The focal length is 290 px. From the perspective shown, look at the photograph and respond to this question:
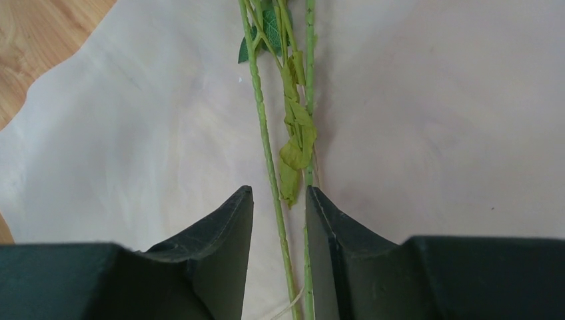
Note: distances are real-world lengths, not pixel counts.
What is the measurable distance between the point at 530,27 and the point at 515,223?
0.11m

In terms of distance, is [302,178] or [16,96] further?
[16,96]

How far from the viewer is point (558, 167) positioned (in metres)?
0.15

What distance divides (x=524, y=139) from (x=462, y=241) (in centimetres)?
16.8

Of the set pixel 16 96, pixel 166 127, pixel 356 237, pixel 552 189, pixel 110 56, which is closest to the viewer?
pixel 356 237

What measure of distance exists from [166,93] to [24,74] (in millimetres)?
192

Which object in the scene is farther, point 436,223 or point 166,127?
point 166,127

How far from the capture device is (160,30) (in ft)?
0.80

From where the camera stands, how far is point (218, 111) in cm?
22.1

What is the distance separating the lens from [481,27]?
16.5 centimetres

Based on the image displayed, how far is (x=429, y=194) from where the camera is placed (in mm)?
170

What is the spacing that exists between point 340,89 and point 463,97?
0.238ft

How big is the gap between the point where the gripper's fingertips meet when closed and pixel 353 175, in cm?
6.5

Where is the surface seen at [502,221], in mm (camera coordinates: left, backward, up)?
(-124, -158, -35)

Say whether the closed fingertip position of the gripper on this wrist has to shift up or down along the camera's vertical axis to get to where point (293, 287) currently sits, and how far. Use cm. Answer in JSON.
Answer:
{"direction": "down", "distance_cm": 7.0}

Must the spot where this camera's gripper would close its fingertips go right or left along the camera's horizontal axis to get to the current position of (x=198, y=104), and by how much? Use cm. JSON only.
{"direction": "left", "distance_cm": 5.9}

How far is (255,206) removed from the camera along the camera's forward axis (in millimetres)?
207

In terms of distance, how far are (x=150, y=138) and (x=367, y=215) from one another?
7.24 inches

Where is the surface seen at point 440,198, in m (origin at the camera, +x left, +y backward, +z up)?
(-0.095, -0.168, -0.024)

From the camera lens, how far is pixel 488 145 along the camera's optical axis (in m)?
0.16

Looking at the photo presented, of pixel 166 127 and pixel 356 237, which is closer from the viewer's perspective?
pixel 356 237

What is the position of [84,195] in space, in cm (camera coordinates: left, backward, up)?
(18.1, -26.3, -3.4)

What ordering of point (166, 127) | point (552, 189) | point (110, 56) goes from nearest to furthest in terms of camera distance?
point (552, 189) → point (166, 127) → point (110, 56)

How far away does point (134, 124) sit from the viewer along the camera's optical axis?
0.25m

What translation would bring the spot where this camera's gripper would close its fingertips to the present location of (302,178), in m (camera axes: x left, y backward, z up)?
(-0.021, -0.045, 0.004)

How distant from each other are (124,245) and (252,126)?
154mm

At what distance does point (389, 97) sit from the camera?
18.0 cm
